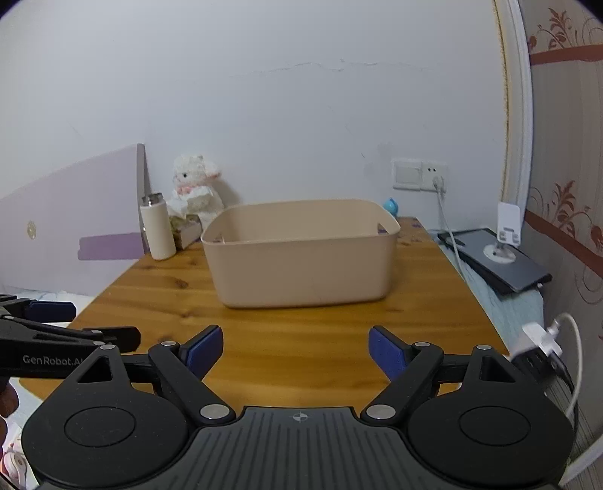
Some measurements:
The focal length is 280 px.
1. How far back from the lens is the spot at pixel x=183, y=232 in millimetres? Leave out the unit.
663
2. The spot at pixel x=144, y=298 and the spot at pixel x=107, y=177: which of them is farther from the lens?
spot at pixel x=107, y=177
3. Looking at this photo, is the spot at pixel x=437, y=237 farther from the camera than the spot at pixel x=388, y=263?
Yes.
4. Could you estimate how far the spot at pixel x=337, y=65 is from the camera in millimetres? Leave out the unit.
621
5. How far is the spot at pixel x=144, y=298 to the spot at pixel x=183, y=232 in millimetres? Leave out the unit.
236
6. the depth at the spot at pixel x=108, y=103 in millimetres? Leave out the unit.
709
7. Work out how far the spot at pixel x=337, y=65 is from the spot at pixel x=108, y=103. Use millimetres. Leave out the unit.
784
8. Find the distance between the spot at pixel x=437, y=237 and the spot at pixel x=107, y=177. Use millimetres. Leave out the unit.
1089
